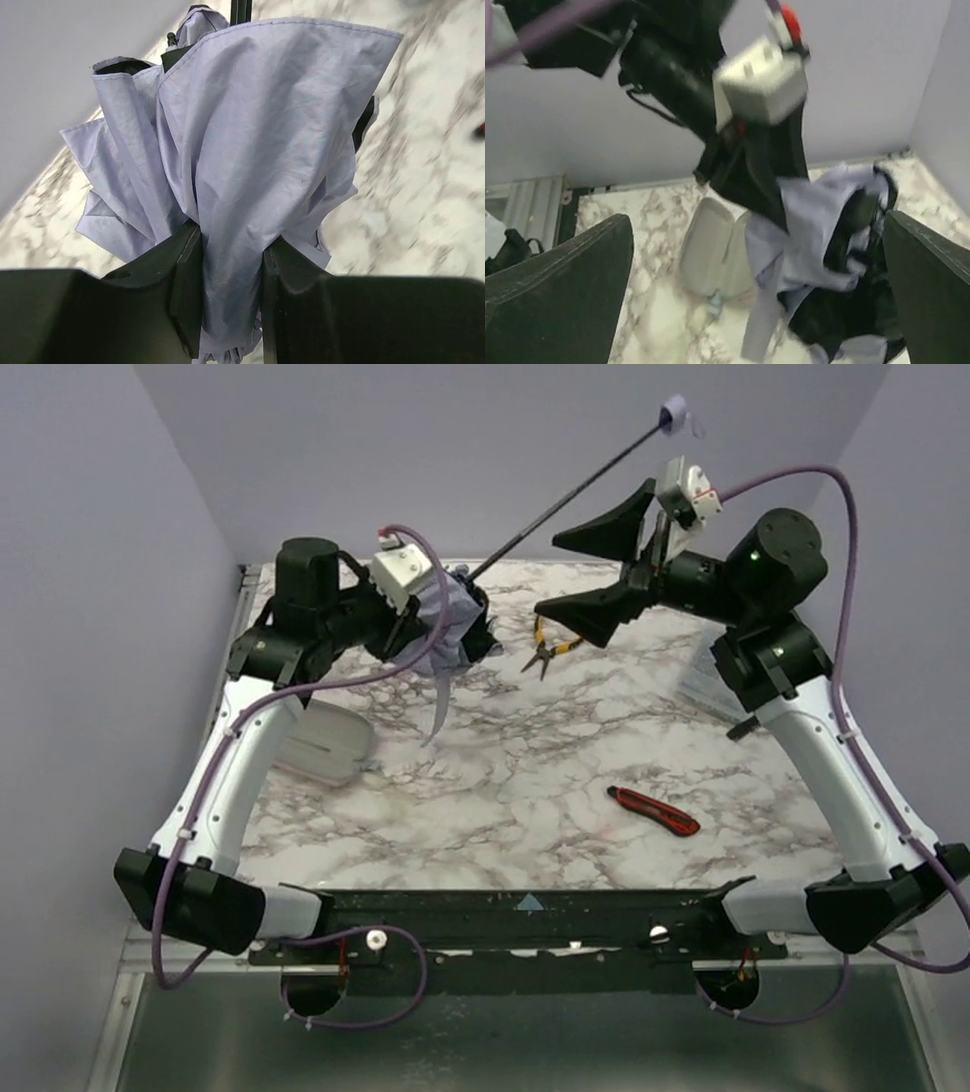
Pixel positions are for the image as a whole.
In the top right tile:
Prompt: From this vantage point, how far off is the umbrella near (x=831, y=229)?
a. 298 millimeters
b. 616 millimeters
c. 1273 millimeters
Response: a

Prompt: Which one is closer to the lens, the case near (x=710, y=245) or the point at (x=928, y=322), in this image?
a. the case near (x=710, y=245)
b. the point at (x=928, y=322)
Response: b

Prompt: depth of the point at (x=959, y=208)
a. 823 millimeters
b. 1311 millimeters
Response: a

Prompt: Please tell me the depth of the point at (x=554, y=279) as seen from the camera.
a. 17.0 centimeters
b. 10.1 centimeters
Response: b

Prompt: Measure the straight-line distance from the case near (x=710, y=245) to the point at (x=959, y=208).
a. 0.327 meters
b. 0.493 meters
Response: b

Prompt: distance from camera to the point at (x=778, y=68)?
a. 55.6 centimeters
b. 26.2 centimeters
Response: b

